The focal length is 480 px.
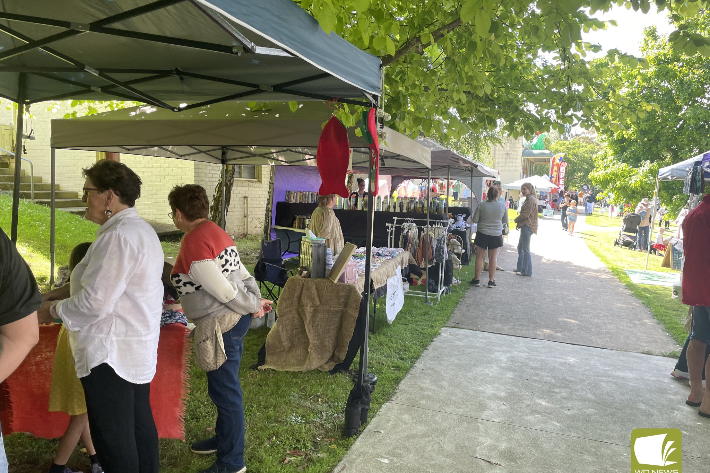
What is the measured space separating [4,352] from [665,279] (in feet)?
40.9

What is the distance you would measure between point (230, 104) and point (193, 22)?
3474mm

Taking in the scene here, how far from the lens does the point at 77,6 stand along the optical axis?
91.7 inches

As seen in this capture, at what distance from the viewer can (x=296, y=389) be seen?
4.34 m

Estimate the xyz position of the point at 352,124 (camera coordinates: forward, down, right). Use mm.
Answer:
(4031, -937, -19)

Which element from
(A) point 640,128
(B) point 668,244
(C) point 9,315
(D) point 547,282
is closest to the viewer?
(C) point 9,315

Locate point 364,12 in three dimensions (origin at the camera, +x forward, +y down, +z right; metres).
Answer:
(4.22, -1.96, 0.08)

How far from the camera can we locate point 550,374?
4.91m

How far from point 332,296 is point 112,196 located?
276 cm

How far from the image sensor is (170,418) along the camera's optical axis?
10.7ft

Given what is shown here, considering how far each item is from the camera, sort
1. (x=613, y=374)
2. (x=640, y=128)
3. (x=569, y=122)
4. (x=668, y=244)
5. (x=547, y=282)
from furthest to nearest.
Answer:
(x=640, y=128)
(x=668, y=244)
(x=547, y=282)
(x=569, y=122)
(x=613, y=374)

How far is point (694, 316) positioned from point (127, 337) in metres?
4.42

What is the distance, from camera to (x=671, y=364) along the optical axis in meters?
5.33

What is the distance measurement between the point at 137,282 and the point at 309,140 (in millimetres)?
2766

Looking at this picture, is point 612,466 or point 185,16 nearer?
point 185,16

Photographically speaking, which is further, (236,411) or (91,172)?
(236,411)

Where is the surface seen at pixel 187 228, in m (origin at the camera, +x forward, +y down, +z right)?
(2.93, -0.05, -1.01)

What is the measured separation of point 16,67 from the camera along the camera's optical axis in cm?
335

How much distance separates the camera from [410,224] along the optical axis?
321 inches

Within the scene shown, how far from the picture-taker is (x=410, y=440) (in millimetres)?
3512

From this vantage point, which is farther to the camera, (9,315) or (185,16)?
(185,16)

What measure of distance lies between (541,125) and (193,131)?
4.60 m

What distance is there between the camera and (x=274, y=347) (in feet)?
15.9
